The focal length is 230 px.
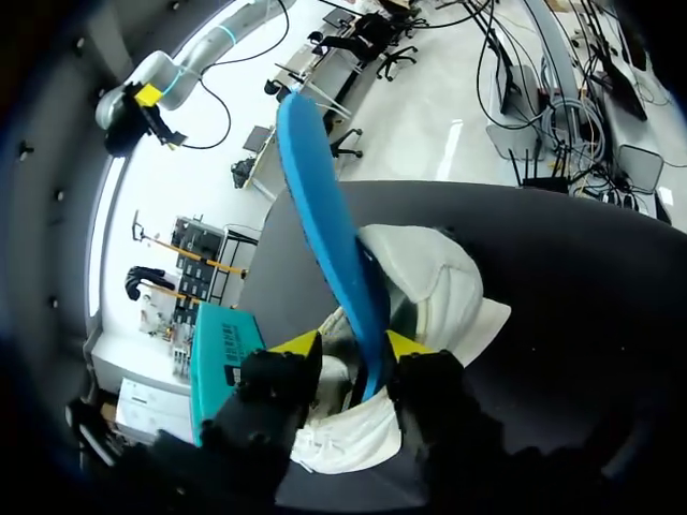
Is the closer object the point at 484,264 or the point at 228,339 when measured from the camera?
the point at 484,264

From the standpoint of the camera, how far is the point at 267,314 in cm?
50.2

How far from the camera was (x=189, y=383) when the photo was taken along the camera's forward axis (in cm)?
240.2

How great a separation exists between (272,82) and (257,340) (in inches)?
84.57

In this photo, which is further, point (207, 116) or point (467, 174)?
point (207, 116)

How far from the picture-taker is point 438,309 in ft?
0.330

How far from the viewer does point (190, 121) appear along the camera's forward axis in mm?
2056

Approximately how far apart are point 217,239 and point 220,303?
110.1 cm

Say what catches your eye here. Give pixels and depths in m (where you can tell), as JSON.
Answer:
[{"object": "insole", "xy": [323, 193]}, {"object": "shoe", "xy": [440, 291], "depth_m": 0.102}]

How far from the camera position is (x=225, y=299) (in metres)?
2.949

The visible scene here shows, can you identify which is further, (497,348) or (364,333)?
(497,348)

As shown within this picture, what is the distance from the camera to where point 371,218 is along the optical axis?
312mm

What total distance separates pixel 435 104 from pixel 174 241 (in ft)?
10.065

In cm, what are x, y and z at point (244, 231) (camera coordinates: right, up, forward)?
(-144.3, 29.5, 289.3)

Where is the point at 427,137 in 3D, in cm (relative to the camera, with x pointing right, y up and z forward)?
(56.3, 81.5, 139.2)

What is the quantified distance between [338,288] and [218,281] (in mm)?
3346

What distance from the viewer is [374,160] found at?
5.993 feet

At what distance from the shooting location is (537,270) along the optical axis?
0.130 m
